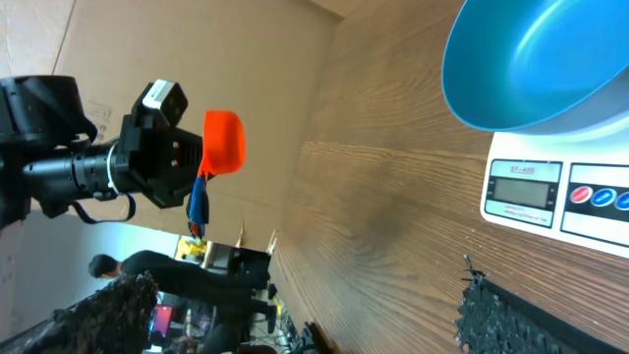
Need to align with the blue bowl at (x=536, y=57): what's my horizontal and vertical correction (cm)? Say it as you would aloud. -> Twenty centimetres to the right, then five centimetres up
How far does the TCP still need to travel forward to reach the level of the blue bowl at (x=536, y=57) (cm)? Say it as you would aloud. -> Twenty-three centimetres
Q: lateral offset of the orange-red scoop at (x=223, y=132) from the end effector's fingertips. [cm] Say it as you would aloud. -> Eight centimetres to the left
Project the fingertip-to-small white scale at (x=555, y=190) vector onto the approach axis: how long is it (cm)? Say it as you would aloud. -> Sixteen centimetres
